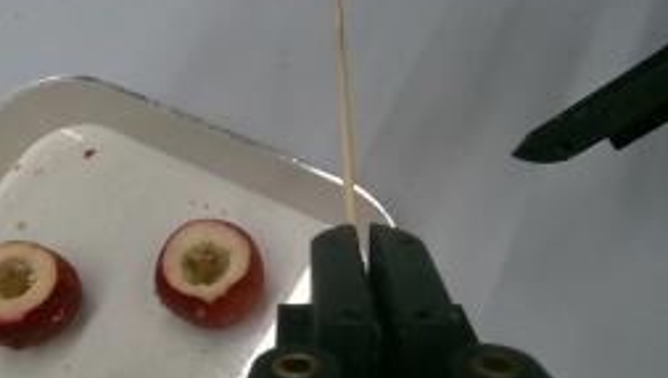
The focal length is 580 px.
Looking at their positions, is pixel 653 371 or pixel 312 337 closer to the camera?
pixel 312 337

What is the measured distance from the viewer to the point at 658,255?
0.18 m

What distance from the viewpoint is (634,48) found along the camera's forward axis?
0.23 meters

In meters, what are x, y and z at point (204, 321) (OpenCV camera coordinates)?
(-0.036, 0.036, 0.154)

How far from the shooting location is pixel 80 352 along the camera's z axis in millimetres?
162

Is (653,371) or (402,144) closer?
(653,371)

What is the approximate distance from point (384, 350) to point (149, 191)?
13.3 cm

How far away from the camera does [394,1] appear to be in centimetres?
24.1

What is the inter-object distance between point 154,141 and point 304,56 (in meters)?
0.07

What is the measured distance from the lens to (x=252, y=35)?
0.23 meters

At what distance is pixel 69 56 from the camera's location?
0.746ft

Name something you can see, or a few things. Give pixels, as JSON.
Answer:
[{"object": "thin wooden skewer", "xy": [344, 109]}]

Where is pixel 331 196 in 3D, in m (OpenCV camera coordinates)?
(-0.001, 0.003, 0.178)

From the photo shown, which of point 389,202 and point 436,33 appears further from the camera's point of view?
point 436,33

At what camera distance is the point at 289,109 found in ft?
0.70

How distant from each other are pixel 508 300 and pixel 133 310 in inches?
4.49

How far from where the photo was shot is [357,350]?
0.245 ft

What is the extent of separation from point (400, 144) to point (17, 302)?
13.1cm
